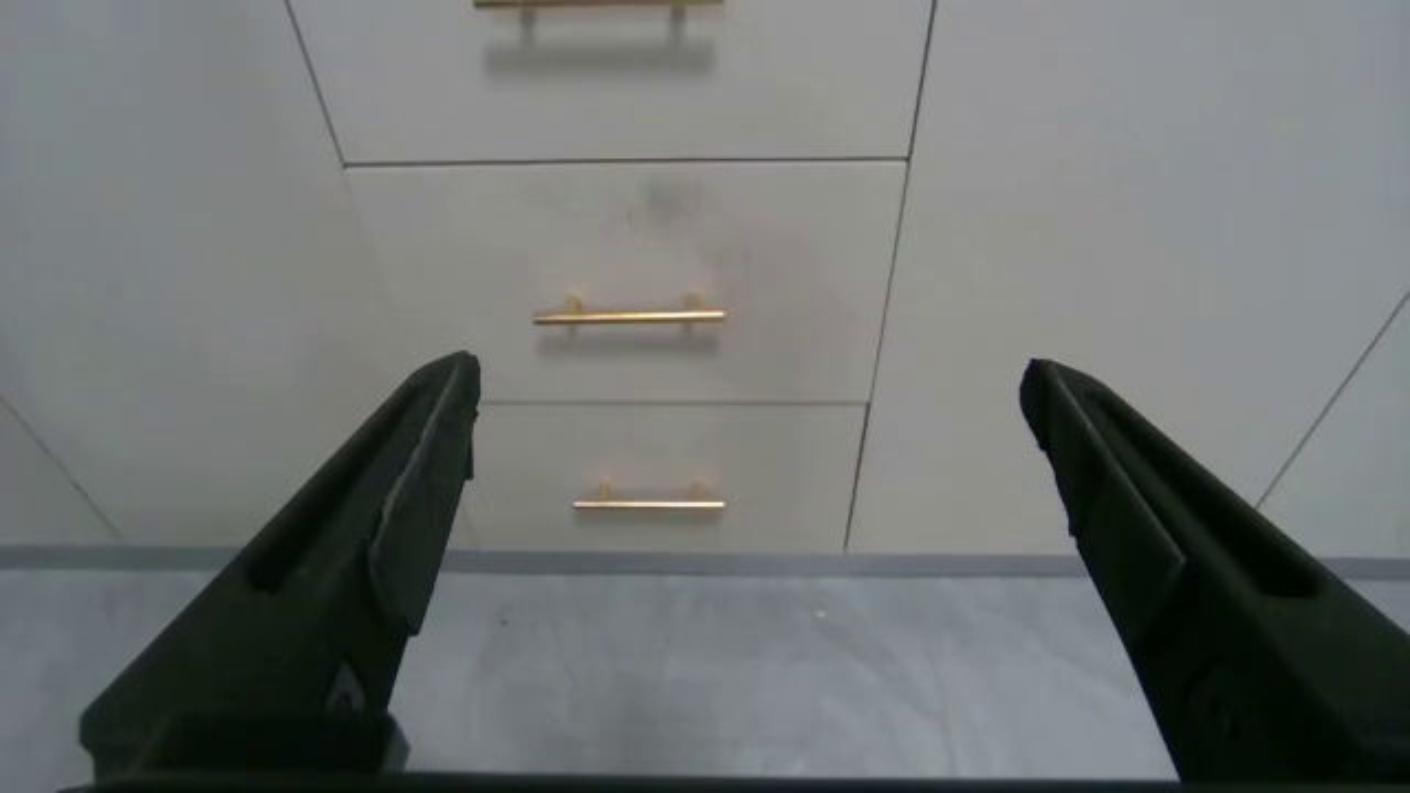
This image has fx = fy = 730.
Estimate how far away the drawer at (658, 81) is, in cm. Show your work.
Physical size: about 41.3 cm
Edges: (318, 81), (919, 81)
Apparent size = 919 - 318 = 601 px
Distance = focal length * physical size / apparent size = 730 * 41.3 / 601 = 50.2 cm
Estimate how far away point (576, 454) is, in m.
0.748
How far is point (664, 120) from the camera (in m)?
0.515
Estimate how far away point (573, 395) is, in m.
0.690
